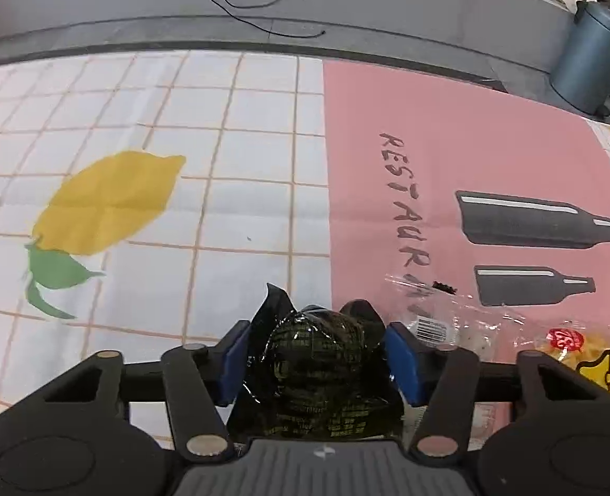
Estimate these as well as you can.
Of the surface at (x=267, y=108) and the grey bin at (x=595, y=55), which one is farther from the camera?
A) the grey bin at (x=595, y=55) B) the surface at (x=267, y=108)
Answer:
A) the grey bin at (x=595, y=55)
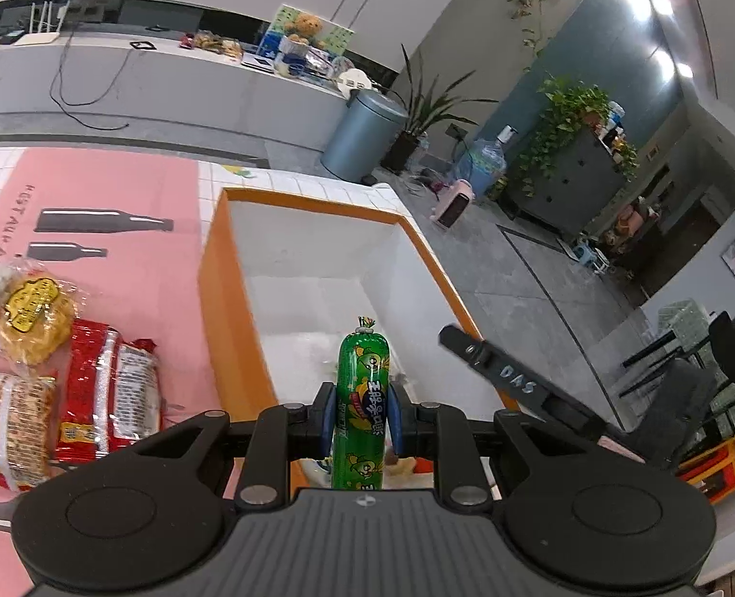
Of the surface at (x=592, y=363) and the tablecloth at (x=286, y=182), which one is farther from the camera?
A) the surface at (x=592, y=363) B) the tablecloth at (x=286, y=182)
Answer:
A) the surface at (x=592, y=363)
